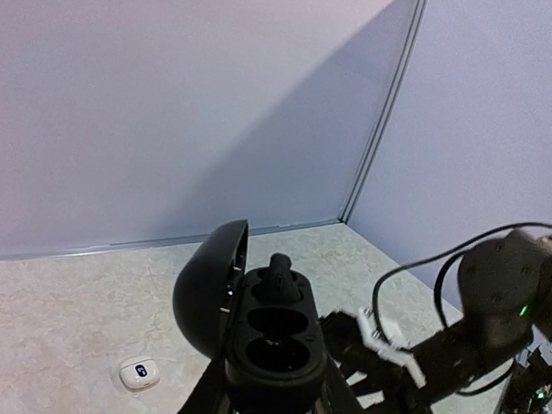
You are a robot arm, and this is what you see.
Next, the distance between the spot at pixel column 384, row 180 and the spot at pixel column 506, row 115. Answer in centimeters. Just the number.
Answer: 45.3
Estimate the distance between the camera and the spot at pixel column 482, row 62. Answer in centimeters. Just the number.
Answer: 69.3
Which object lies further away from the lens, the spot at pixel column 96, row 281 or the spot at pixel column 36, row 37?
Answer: spot at pixel column 96, row 281
